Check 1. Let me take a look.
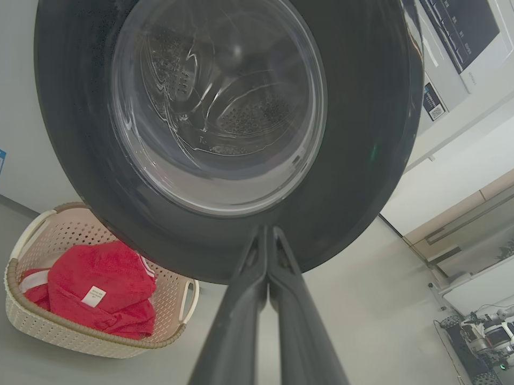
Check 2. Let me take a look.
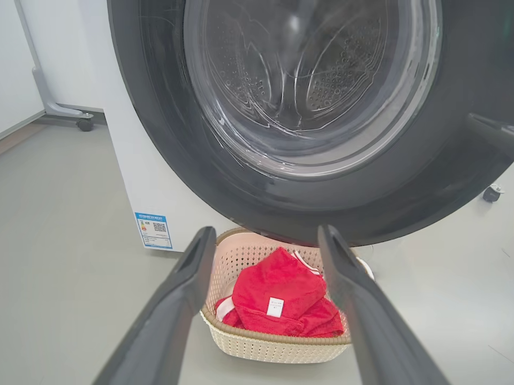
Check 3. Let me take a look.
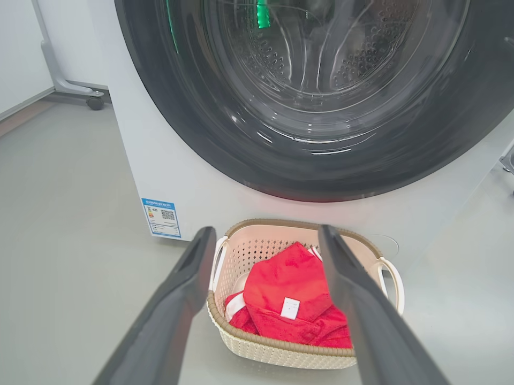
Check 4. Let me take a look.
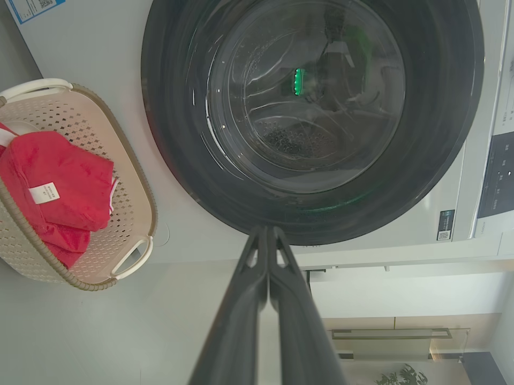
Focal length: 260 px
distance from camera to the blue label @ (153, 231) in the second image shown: 59 centimetres
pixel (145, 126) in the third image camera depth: 43 centimetres
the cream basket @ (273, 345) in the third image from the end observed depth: 39 centimetres
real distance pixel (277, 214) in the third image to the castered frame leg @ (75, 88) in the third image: 110 centimetres
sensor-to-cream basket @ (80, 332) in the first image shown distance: 37 centimetres
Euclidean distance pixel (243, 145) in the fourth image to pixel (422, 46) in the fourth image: 31 centimetres
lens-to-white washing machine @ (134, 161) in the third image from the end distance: 50 centimetres
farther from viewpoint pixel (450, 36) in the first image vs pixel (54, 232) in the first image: Pixel (54, 232) in the first image
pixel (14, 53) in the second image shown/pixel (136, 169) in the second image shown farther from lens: Pixel (14, 53) in the second image shown
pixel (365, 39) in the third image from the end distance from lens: 37 centimetres
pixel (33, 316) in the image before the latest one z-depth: 40 centimetres
